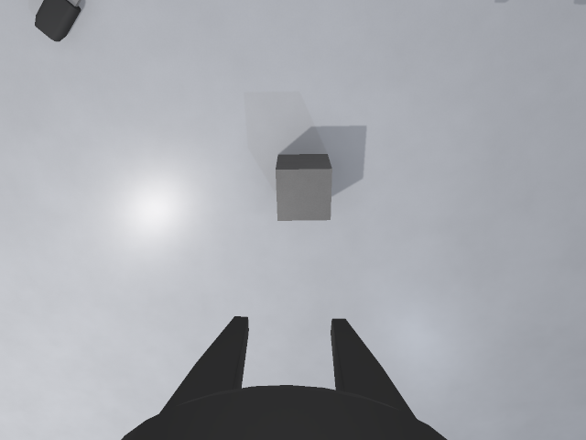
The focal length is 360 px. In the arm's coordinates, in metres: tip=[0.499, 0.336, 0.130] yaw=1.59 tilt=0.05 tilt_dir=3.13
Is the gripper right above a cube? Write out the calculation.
Cube: at (303, 187)
Going straight down, the gripper lands at: (292, 192)
Offset right in the image ≈ 0.007 m
Offset up in the image ≈ 0.004 m
Image right, in the arm's axes = (cos(yaw), sin(yaw)) = (cos(1.59), sin(1.59)) = (-0.019, 1.000)
Image up, in the arm's axes = (-sin(yaw), cos(yaw)) = (-1.000, -0.019)
Move = offset right * image right + offset up * image up = 0.007 * (-0.019, 1.000) + 0.004 * (-1.000, -0.019) = (-0.004, 0.007) m
Target = tip + move = (0.499, 0.336) + (-0.004, 0.007) = (0.495, 0.343) m
Distance to move = sqrt((-0.004)^2 + 0.007^2) = 0.008 m
Lined up (within 0.02 m)? 0.008 < 0.02, so yes
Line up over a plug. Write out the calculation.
Plug: at (57, 17)
Going straight down, the gripper lands at: (292, 192)
Offset right in the image ≈ -0.149 m
Offset up in the image ≈ 0.102 m
Image right, in the arm's axes = (cos(yaw), sin(yaw)) = (cos(1.59), sin(1.59)) = (-0.019, 1.000)
Image up, in the arm's axes = (-sin(yaw), cos(yaw)) = (-1.000, -0.019)
Move = offset right * image right + offset up * image up = -0.149 * (-0.019, 1.000) + 0.102 * (-1.000, -0.019) = (-0.099, -0.151) m
Target = tip + move = (0.499, 0.336) + (-0.099, -0.151) = (0.400, 0.185) m
Distance to move = sqrt((-0.099)^2 + (-0.151)^2) = 0.181 m
Lined up to begin with (within 0.02 m)? 0.181 >= 0.02, so no
